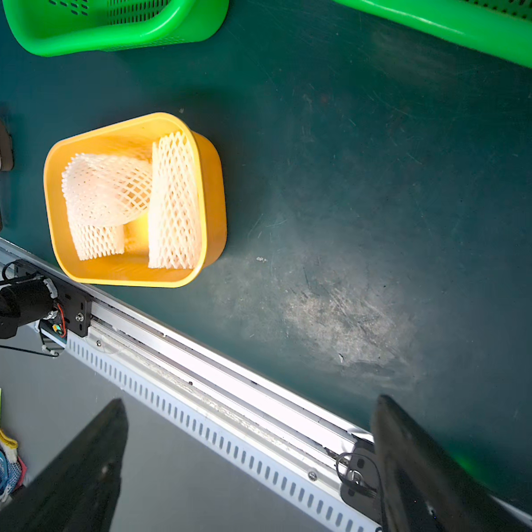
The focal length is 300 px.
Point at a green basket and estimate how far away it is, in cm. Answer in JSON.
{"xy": [54, 26], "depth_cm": 33.9}
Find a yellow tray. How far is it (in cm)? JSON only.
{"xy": [128, 137], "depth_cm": 34.2}
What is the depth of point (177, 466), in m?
0.439
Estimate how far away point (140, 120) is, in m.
0.304
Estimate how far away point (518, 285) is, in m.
0.237
